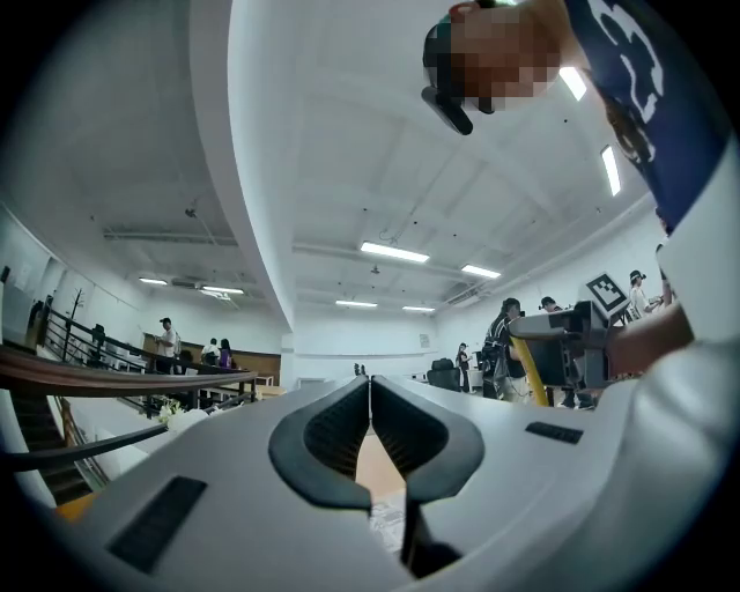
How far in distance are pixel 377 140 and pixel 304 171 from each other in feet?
3.48

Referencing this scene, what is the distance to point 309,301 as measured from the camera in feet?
17.18

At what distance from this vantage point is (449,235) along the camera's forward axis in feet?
10.75

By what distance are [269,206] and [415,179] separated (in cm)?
203.0

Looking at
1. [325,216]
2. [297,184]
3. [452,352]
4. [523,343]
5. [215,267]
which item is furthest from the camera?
[452,352]

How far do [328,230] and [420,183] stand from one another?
5.769 feet

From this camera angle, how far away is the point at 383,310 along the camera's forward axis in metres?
6.00

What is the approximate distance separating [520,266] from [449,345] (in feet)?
10.87

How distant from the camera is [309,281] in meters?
4.46

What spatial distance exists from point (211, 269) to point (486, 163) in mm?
5973

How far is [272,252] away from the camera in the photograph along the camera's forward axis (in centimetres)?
194.3

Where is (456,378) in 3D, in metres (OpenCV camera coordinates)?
(1.268, 1.238, 2.236)

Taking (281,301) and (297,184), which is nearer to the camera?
(297,184)

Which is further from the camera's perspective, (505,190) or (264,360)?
(264,360)

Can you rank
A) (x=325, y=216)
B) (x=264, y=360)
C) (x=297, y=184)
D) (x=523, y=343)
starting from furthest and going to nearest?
(x=264, y=360) → (x=325, y=216) → (x=297, y=184) → (x=523, y=343)

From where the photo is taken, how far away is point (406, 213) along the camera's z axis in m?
2.81

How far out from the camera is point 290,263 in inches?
129.22

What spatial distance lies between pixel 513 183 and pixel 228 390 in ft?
16.51

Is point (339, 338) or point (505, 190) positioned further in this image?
point (339, 338)

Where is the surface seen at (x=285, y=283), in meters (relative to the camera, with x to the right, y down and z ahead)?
(-1.543, -0.182, 3.028)

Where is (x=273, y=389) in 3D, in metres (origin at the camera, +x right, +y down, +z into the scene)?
(-1.349, 1.353, 2.110)

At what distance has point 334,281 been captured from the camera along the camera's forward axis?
4.57 metres

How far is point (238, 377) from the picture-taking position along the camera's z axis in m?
1.26
